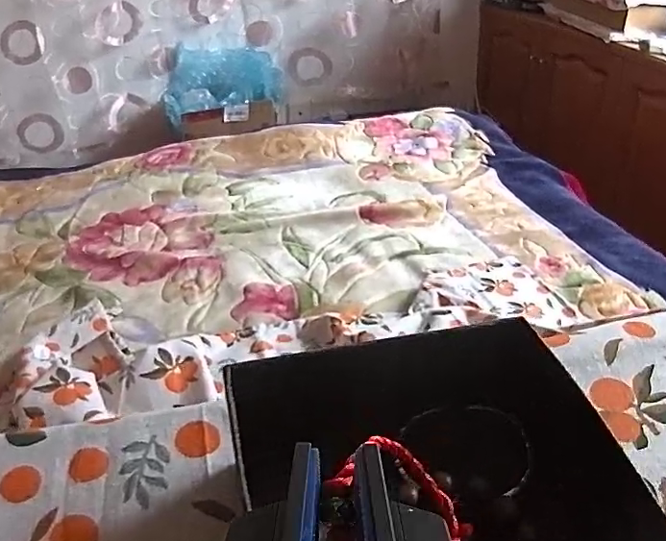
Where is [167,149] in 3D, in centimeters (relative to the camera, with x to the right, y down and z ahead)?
(-37.4, -27.8, 129.1)

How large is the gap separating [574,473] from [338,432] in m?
0.098

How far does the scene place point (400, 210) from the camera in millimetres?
1064

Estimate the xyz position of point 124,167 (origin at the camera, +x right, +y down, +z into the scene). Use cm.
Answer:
(-45.5, -23.0, 123.0)

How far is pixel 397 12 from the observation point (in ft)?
6.348

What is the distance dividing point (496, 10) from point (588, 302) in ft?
5.046

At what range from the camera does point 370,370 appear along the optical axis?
0.763 feet

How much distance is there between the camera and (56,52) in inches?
65.56

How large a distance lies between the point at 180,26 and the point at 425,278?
1.394 m

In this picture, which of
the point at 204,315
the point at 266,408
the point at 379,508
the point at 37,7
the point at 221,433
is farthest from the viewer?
the point at 37,7

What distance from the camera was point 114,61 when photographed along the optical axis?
176.1cm

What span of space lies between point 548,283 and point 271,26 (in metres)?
1.431

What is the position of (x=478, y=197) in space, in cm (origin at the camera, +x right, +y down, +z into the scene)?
(28.1, -14.4, 112.2)

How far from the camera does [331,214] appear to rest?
1.049 metres

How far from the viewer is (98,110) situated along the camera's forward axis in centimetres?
181.6

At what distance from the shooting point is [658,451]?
24.6 cm

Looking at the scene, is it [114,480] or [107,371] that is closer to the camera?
[114,480]

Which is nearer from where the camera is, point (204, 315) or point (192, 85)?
point (204, 315)

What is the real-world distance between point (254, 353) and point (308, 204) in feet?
1.428

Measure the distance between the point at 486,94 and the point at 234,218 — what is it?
4.873 ft

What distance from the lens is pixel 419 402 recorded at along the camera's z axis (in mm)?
246

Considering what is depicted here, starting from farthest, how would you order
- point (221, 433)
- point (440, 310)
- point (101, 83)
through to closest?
1. point (101, 83)
2. point (440, 310)
3. point (221, 433)

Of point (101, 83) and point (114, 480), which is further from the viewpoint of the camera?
point (101, 83)
